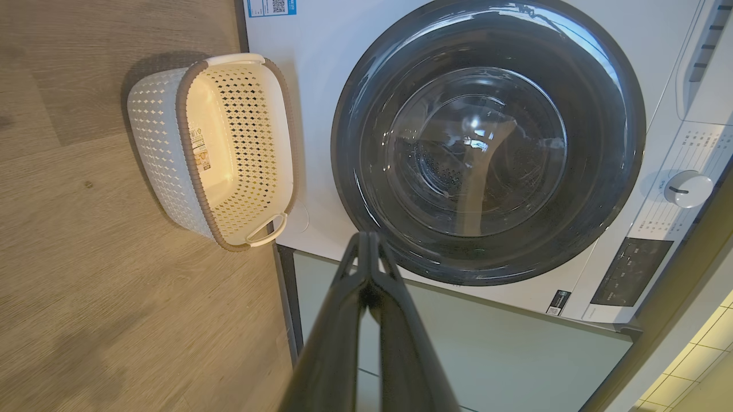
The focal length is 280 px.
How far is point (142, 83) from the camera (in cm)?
37.3
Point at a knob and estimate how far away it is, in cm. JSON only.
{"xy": [683, 187], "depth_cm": 42.0}
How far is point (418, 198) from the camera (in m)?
0.579
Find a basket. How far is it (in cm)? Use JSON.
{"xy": [209, 119], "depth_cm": 56.0}
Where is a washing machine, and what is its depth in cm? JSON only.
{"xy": [515, 130], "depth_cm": 49.1}
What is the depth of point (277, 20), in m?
0.515
